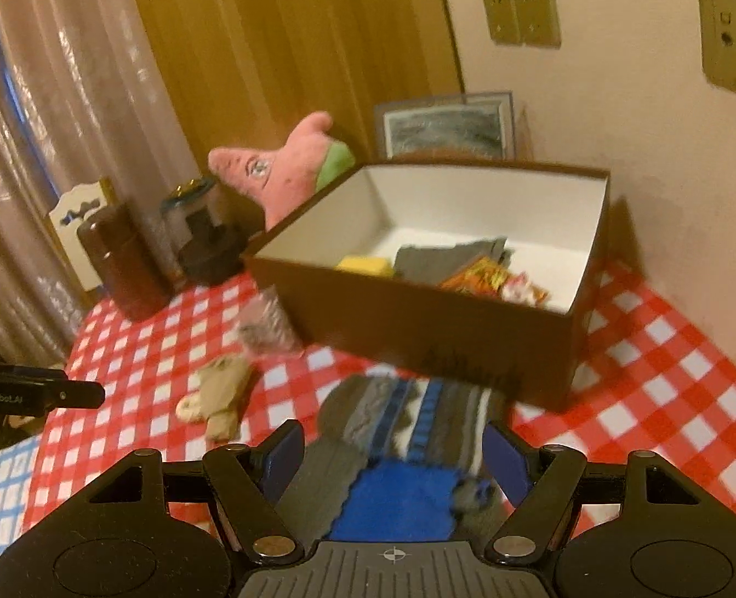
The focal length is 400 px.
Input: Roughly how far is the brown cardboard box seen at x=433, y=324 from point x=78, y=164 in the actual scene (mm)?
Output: Approximately 1592 mm
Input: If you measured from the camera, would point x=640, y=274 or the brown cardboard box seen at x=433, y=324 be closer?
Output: The brown cardboard box seen at x=433, y=324
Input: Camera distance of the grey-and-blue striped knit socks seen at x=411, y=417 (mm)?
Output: Approximately 310 mm
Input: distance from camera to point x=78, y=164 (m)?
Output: Approximately 1.234 m
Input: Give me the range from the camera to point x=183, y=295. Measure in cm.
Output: Approximately 65.2 cm
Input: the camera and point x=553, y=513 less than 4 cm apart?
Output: No
